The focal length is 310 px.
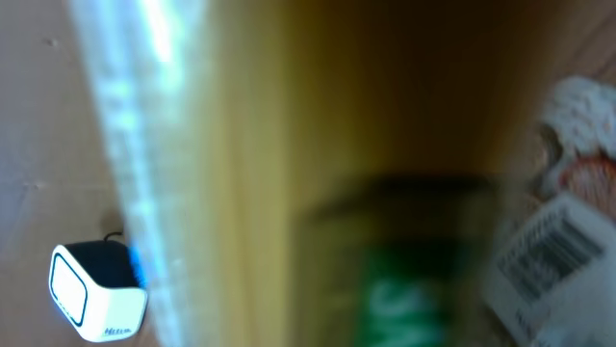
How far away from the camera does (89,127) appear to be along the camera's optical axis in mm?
369

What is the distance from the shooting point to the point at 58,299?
1.323 feet

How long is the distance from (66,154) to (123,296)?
18.6 centimetres

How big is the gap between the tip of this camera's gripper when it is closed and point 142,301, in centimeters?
37.9

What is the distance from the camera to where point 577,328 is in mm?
104

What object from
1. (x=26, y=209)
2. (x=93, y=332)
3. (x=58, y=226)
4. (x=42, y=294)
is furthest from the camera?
(x=42, y=294)

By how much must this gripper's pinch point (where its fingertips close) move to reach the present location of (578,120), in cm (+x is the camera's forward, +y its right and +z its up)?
(1.4, 9.7, 5.3)

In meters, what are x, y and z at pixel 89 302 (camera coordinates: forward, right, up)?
(0.359, -0.250, -0.151)

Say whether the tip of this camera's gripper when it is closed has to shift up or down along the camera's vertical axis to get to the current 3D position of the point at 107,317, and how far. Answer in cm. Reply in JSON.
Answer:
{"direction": "down", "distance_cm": 14.0}

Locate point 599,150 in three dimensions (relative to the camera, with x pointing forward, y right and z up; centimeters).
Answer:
(10.3, 9.8, 0.7)

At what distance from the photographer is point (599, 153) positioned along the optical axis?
103 millimetres

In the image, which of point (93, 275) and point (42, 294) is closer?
point (93, 275)

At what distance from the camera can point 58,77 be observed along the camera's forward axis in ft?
1.043

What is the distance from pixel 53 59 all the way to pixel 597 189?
1.371 ft

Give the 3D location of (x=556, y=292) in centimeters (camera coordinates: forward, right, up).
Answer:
(10.9, 8.8, -4.2)

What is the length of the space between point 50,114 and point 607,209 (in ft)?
1.481

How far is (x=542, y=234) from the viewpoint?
11.3 centimetres

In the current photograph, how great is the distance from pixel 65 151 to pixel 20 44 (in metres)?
0.131

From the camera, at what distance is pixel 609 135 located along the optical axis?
101mm

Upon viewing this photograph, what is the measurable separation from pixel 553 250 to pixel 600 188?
0.025 m

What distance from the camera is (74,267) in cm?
38.2

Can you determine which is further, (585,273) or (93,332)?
(93,332)

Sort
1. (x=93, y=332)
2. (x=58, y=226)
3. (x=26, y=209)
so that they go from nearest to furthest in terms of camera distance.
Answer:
(x=93, y=332) < (x=26, y=209) < (x=58, y=226)

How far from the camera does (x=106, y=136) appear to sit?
0.384 meters

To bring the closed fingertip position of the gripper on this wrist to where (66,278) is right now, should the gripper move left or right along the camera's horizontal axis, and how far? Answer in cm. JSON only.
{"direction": "left", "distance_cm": 29.7}

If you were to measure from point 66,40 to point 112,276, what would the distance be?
10.78 inches
